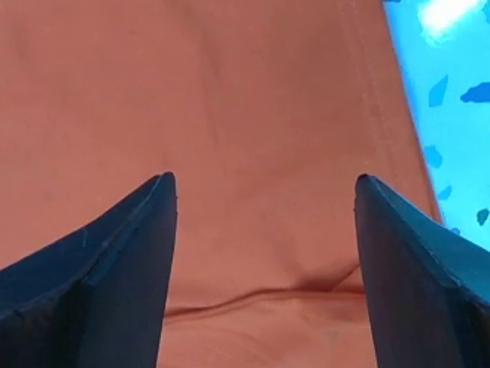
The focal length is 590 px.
### Give me the side offset to the cloth at column 192, row 32, measured from the fingertips. [metres]
left by 0.03m

### Would moving the gripper 0.05m in its pointing direction leave it still before the cloth at column 192, row 32? (Y/N)
Y

